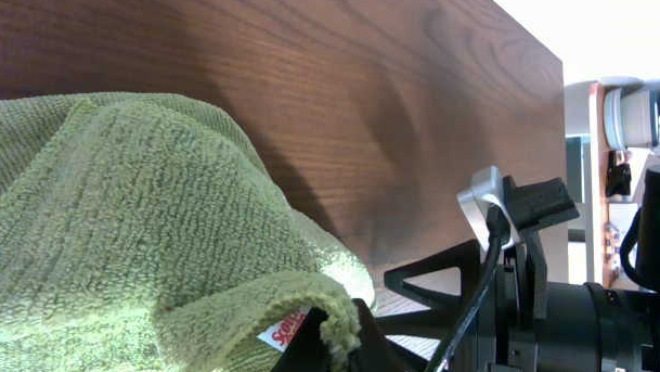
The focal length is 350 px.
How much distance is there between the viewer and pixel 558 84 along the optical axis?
28.63 inches

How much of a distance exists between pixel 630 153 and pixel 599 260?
340mm

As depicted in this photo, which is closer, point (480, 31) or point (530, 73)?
point (480, 31)

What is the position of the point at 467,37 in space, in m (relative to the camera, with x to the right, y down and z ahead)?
(0.172, -0.186, 0.437)

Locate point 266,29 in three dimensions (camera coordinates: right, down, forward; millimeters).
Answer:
(-42, -103, 233)

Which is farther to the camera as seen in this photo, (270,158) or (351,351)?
(270,158)

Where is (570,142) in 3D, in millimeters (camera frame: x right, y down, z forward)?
(709, -128, 1017)

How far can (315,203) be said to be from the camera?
26.0cm

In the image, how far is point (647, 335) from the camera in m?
0.171

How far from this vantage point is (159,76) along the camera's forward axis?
187 mm

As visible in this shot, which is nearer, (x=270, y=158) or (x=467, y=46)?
(x=270, y=158)

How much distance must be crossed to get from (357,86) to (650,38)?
786 millimetres

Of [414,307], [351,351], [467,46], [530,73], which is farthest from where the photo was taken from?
[530,73]

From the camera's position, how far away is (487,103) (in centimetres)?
47.4

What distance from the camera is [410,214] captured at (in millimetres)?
343

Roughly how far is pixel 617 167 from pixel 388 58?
1.078 metres

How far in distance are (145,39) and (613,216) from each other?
1.260 metres

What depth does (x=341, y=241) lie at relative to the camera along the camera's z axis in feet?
0.913

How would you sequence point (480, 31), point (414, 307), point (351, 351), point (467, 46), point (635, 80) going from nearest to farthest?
point (351, 351) < point (414, 307) < point (467, 46) < point (480, 31) < point (635, 80)

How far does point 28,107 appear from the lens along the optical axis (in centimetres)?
13.7

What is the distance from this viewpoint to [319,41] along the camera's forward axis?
0.869ft

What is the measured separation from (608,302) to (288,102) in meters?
0.225

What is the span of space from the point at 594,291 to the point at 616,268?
105.1cm
